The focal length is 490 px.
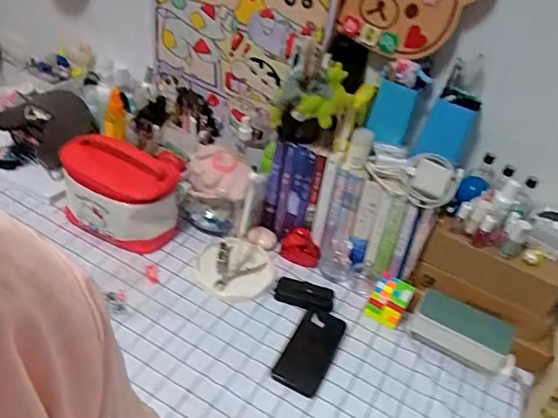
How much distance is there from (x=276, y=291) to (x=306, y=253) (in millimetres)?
105

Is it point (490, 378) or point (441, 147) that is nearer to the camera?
point (490, 378)

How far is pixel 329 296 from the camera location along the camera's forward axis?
0.868m

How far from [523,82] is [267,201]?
1.577 ft

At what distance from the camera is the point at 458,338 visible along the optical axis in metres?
0.797

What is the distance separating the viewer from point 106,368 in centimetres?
23.5

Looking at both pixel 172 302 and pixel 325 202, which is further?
pixel 325 202

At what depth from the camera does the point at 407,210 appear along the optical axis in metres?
0.847

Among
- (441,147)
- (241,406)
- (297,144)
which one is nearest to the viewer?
(241,406)

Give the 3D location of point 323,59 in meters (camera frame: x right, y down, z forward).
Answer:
(0.074, -0.245, 0.811)

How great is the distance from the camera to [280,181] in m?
0.926

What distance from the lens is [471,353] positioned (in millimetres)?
801

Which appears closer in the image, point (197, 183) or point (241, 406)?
point (241, 406)

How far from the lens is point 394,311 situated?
839 mm

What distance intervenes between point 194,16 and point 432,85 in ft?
1.505

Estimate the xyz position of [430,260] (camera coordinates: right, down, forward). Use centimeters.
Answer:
(26.2, 9.0, 85.5)

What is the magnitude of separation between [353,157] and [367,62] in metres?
0.184

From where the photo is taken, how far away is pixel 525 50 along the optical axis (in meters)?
0.549

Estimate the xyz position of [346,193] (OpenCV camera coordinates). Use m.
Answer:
(0.120, -0.028, 0.876)

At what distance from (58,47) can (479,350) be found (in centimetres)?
106.4

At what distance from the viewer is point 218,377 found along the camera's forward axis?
0.732 m

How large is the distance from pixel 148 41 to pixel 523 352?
0.924m

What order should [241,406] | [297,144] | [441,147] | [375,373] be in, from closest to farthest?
1. [241,406]
2. [375,373]
3. [297,144]
4. [441,147]
